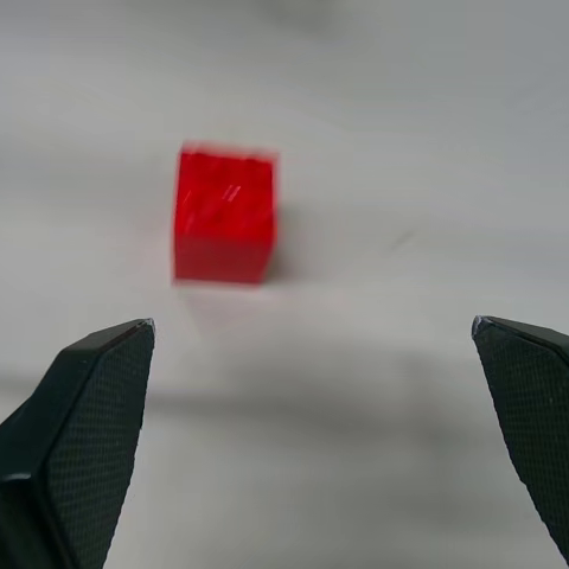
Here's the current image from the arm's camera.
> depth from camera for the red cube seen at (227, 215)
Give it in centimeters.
14.1
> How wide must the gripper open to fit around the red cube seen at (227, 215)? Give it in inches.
1.2
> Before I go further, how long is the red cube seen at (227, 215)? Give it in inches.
1.7
